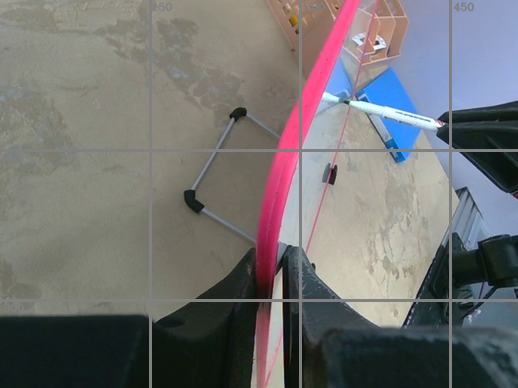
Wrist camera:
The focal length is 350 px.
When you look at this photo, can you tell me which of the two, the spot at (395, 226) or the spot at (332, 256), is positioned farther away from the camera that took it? the spot at (395, 226)
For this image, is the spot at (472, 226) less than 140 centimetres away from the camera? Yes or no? yes
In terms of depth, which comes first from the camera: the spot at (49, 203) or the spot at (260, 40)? the spot at (49, 203)
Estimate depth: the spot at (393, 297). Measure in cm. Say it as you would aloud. fifty-two centimetres
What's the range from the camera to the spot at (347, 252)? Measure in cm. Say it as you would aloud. forty-nine centimetres
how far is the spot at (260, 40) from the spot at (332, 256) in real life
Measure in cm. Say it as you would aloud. thirty-three centimetres
